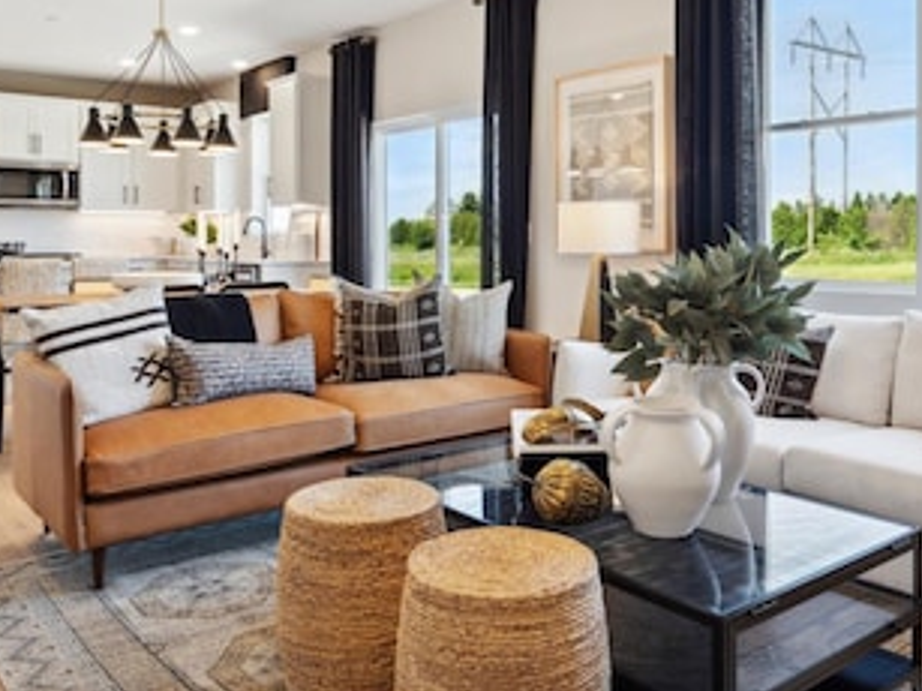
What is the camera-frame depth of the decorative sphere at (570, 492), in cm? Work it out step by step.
Opposite edges: (530, 493), (609, 493)
Actual size across the view ~ 19.2 cm
Size in the image = 609 - 530 = 79 px
Focal length ~ 910 px
Depth = focal length * actual size / size in the image = 910 * 19.2 / 79 = 221.2 cm
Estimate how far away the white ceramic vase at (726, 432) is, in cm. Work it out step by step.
Opposite edges: (721, 362), (721, 504)
Actual size across the view ~ 34.7 cm
Size in the image = 504 - 362 = 142 px
Depth = focal length * actual size / size in the image = 910 * 34.7 / 142 = 222.4 cm
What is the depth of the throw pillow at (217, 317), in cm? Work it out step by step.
Opposite edges: (166, 317), (254, 317)
Actual size across the view ~ 36.1 cm
Size in the image = 254 - 166 = 88 px
Depth = focal length * actual size / size in the image = 910 * 36.1 / 88 = 373.3 cm
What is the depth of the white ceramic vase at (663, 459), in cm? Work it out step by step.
Opposite edges: (663, 397), (663, 539)
Actual size across the view ~ 32.2 cm
Size in the image = 539 - 397 = 142 px
Depth = focal length * actual size / size in the image = 910 * 32.2 / 142 = 206.4 cm
